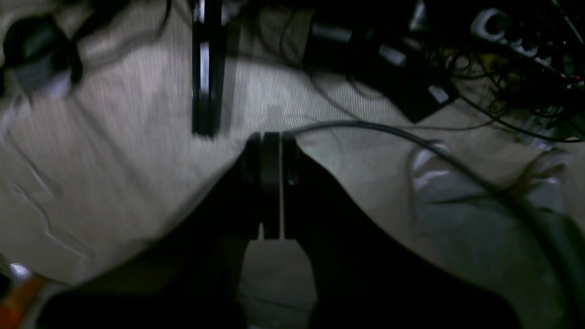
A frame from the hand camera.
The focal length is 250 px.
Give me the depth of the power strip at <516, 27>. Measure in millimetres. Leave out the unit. 440
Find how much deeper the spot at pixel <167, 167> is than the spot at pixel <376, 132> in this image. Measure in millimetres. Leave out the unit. 106
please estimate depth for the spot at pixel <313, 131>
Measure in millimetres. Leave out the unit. 678
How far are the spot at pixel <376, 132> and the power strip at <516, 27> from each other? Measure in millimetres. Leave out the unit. 329
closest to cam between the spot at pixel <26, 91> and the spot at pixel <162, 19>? spot at pixel <162, 19>
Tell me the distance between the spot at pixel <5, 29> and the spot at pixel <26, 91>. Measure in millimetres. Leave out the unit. 154
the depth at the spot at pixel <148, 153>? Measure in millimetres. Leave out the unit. 752
